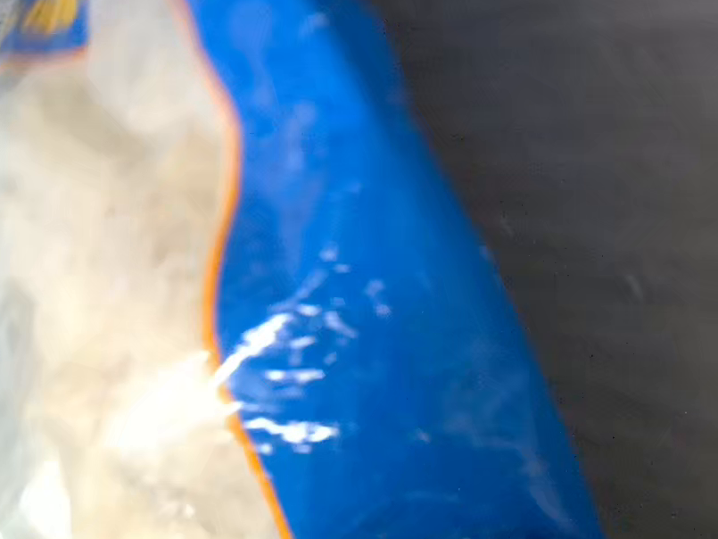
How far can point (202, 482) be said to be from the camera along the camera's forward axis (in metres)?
0.08

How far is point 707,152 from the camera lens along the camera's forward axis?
0.08m

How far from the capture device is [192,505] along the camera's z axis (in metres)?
0.08

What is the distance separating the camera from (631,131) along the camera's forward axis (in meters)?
0.09

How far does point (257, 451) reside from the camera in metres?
0.08

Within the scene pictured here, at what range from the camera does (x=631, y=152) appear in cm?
9.0

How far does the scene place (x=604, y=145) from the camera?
0.09 m
